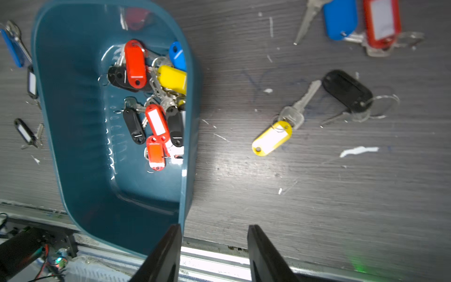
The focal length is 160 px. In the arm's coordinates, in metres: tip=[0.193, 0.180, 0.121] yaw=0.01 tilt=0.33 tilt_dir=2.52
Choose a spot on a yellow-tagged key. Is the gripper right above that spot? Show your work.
Yellow-tagged key: pixel (277, 133)
Going straight down, the gripper lands at: (243, 160)
Error right in the image ≈ 0.037 m
Error up in the image ≈ 0.036 m
Image right, in the arm's axes = (cos(yaw), sin(yaw)) = (cos(0.01), sin(0.01)) = (1.000, 0.010)
Image up, in the arm's axes = (-sin(yaw), cos(yaw)) = (-0.010, 1.000)
Move = error right · image right + error up · image up = 0.037 · (1.000, 0.010) + 0.036 · (-0.010, 1.000) = (0.037, 0.036) m
Target = tip + move = (0.193, 0.180) + (0.037, 0.036) = (0.230, 0.216) m
Distance to move = √(0.037² + 0.036²) = 0.052 m
Lined up (within 0.02 m)? 0.052 ≥ 0.02, so no
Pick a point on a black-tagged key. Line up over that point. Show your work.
Black-tagged key: pixel (130, 115)
Going straight down, the gripper lands at: (243, 160)
Error right in the image ≈ -0.146 m
Error up in the image ≈ 0.049 m
Image right, in the arm's axes = (cos(yaw), sin(yaw)) = (cos(0.01), sin(0.01)) = (1.000, 0.010)
Image up, in the arm's axes = (-sin(yaw), cos(yaw)) = (-0.010, 1.000)
Move = error right · image right + error up · image up = -0.146 · (1.000, 0.010) + 0.049 · (-0.010, 1.000) = (-0.146, 0.048) m
Target = tip + move = (0.193, 0.180) + (-0.146, 0.048) = (0.047, 0.228) m
Distance to move = √((-0.146)² + 0.048²) = 0.154 m
Lined up before moving (within 0.02 m)? 0.154 ≥ 0.02, so no
